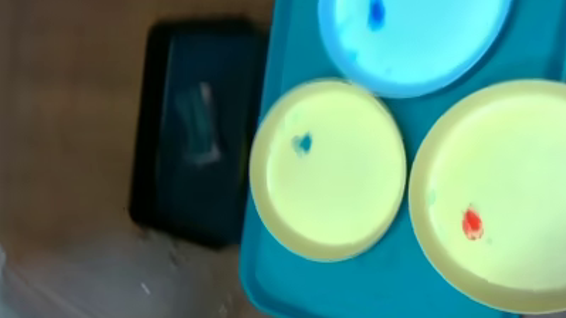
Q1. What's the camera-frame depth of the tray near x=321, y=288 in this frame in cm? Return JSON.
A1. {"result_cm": 49.0}

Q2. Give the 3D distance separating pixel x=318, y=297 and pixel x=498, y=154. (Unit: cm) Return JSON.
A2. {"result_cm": 23.7}

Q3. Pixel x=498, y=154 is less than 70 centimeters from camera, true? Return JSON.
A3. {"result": true}

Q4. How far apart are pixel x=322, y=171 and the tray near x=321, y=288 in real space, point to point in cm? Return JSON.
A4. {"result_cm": 12.8}

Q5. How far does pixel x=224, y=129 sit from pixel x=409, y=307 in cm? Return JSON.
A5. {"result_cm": 30.3}

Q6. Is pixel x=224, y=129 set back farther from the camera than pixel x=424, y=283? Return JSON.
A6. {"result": true}

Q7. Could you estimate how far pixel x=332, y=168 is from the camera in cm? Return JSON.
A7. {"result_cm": 48.8}

